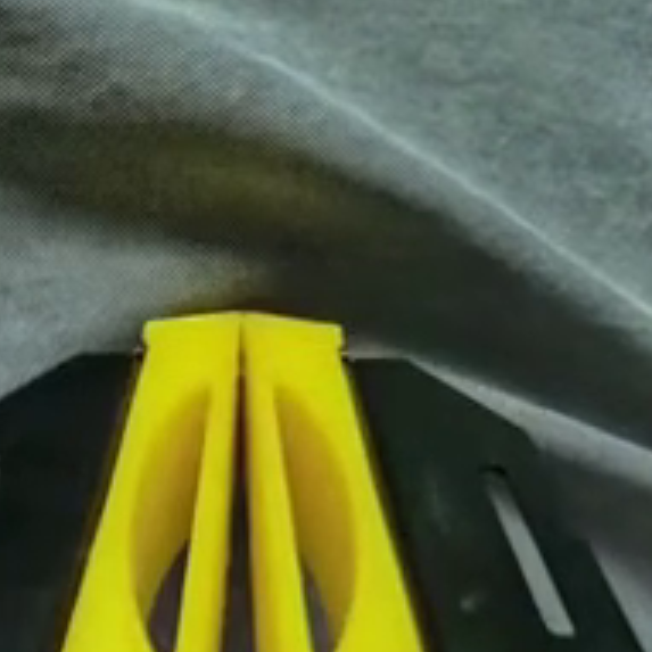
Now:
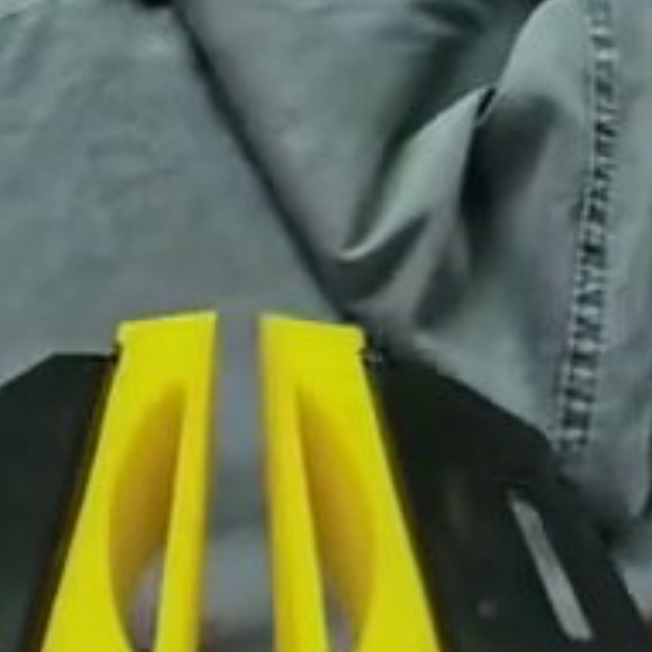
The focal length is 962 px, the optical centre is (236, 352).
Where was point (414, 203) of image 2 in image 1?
out of view
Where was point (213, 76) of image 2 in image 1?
out of view
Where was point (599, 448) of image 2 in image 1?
out of view
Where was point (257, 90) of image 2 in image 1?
out of view
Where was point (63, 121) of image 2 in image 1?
out of view
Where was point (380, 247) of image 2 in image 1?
out of view
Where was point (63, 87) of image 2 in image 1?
out of view
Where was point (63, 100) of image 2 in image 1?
out of view
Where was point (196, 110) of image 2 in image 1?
out of view
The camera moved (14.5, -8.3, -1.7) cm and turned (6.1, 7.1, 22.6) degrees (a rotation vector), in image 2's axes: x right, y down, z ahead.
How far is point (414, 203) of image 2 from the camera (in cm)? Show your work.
In image 1: out of view, so can't triangulate
Depth by eye: about 32.7 cm
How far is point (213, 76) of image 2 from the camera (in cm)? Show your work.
In image 1: out of view, so can't triangulate
Depth by eye: about 34.4 cm
